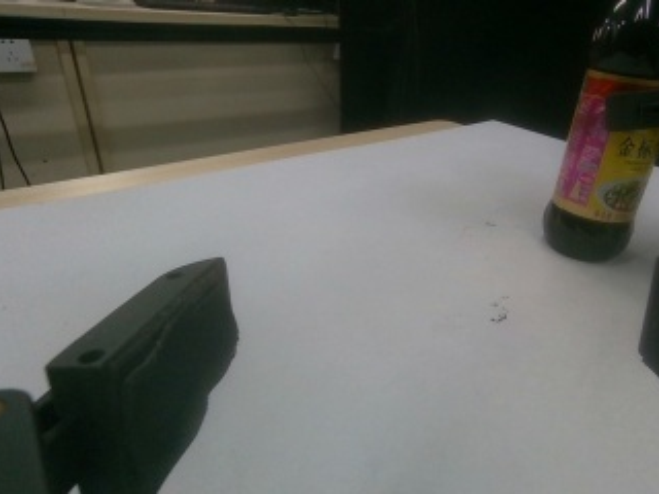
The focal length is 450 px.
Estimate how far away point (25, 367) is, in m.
0.203
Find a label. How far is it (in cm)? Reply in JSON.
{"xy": [608, 163], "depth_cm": 30.0}
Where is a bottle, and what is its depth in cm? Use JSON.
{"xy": [643, 56], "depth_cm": 26.8}
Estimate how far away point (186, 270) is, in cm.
8.0
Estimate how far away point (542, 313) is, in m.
0.274
